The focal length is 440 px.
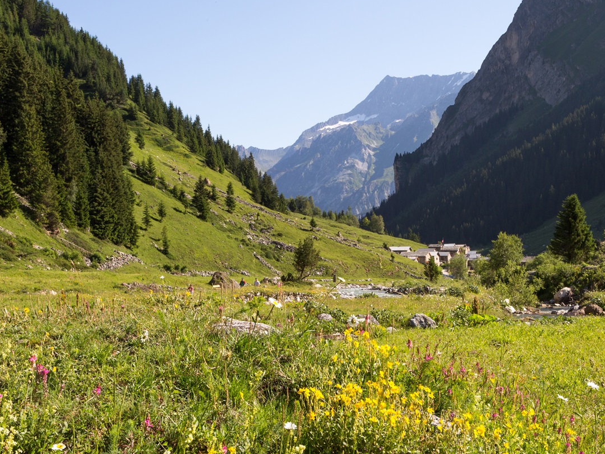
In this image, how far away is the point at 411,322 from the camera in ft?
58.3

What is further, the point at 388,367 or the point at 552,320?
the point at 552,320

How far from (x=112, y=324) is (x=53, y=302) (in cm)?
574

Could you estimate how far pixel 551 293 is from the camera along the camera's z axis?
42699mm

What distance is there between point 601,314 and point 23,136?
6150cm

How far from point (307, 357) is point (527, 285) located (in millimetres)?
43214

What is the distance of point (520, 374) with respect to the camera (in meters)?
8.91

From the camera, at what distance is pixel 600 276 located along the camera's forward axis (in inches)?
1543

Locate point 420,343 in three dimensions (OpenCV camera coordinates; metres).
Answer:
(3.48, 3.41, 12.44)

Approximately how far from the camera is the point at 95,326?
823cm

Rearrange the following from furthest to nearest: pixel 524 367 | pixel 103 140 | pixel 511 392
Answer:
pixel 103 140 > pixel 524 367 > pixel 511 392

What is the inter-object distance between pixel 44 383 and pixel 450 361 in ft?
22.3

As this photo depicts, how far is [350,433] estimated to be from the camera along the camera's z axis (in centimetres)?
459

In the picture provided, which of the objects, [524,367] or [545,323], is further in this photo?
[545,323]

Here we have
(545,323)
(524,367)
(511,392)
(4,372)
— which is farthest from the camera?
(545,323)

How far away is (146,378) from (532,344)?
1206 cm

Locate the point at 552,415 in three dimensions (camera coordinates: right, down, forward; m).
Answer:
(4.11, 3.09, 6.77)

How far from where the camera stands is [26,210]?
50.4 m

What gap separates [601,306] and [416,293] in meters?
16.5

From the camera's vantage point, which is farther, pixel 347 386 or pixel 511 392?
pixel 511 392

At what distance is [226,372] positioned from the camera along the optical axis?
18.9 feet

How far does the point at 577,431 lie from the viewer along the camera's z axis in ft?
20.3

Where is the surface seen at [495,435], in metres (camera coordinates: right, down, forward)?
(2.15, 2.31, 4.63)
